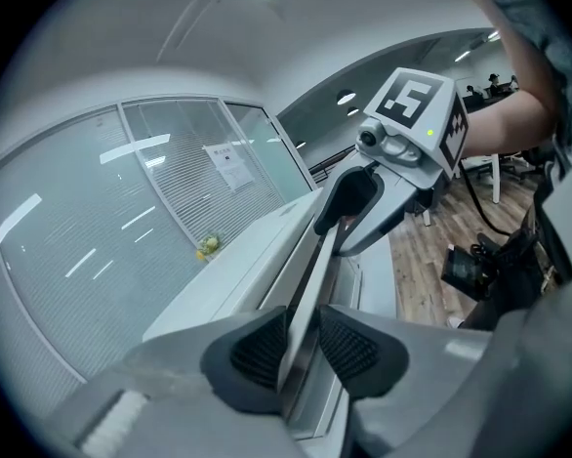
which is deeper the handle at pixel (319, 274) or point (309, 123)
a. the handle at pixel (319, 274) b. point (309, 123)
b.

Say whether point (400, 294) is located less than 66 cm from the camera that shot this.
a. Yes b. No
b.

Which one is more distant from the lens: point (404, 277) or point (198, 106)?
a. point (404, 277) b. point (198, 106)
b.

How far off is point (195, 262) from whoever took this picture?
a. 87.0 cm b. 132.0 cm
a.

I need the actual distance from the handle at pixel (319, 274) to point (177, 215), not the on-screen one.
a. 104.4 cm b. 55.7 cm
a.

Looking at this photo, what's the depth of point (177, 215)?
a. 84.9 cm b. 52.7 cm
a.

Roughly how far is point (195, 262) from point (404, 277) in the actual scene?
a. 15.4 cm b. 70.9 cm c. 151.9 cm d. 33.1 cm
c.

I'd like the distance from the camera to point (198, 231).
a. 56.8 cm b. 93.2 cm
b.

